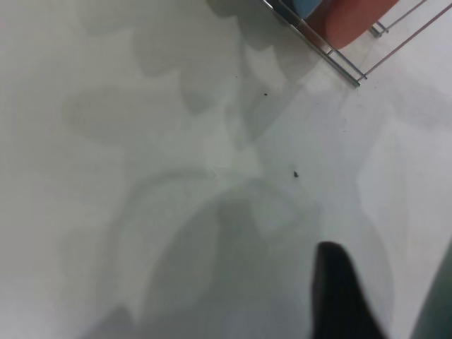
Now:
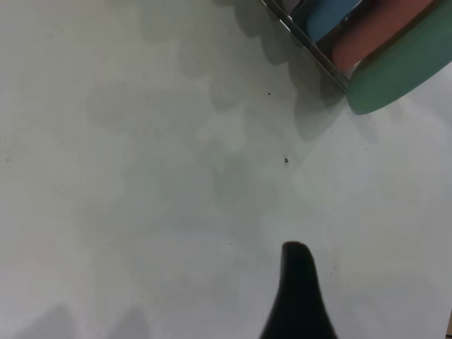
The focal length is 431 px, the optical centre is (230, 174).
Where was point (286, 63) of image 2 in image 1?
[271, 47]
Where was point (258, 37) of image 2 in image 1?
[234, 17]
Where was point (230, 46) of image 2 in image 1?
[200, 31]
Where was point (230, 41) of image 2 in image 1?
[199, 25]
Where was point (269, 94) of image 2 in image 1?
[254, 86]
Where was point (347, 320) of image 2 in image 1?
out of view
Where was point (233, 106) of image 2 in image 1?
[211, 106]
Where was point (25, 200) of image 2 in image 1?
out of view
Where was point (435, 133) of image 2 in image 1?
[448, 112]
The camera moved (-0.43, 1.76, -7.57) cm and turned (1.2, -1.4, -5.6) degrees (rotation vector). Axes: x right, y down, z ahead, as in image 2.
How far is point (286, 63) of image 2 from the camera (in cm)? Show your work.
Same point in image 1: (271, 47)
Lens distortion: small
Without the rotation = (271, 47) rotated by (-1.2, 1.4, 5.6) degrees = (293, 61)
Disparity in x = 293 - 286 = 7 px, too small to triangulate
Depth ≈ 42.0 cm
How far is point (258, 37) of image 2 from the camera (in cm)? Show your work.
Same point in image 1: (234, 17)
Lens distortion: small
Without the rotation = (234, 17) rotated by (-1.2, 1.4, 5.6) degrees = (259, 29)
Disparity in y = 29 - 37 = -8 px, too small to triangulate
Depth ≈ 41.0 cm
